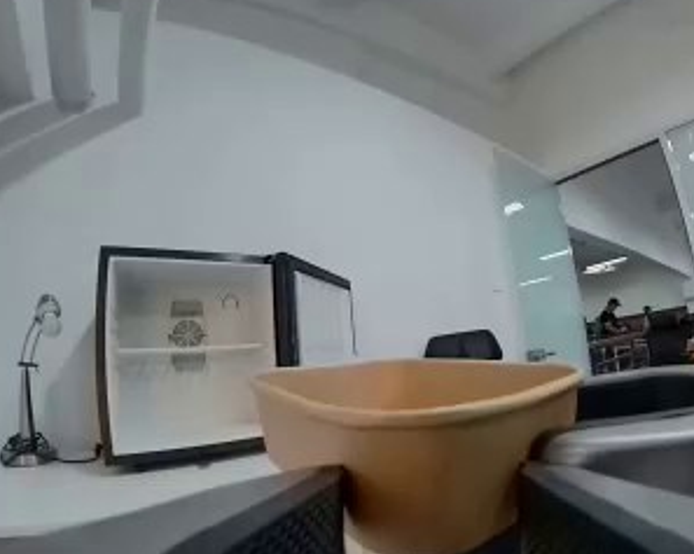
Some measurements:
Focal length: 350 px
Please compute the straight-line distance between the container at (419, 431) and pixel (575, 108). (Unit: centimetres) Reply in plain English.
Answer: The straight-line distance between the container at (419, 431) and pixel (575, 108) is 303.4 cm.
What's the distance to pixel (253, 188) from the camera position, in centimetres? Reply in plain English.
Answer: Pixel (253, 188) lies at roughly 132.2 cm from the camera.
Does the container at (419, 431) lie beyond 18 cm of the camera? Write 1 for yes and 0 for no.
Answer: 0
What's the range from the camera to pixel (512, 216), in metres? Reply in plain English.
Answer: Pixel (512, 216) is at a depth of 2.137 m.
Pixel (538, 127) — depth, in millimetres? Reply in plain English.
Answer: Looking through the camera, pixel (538, 127) is about 2470 mm away.
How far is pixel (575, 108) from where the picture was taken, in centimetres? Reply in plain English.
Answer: Pixel (575, 108) lies at roughly 220.5 cm from the camera.
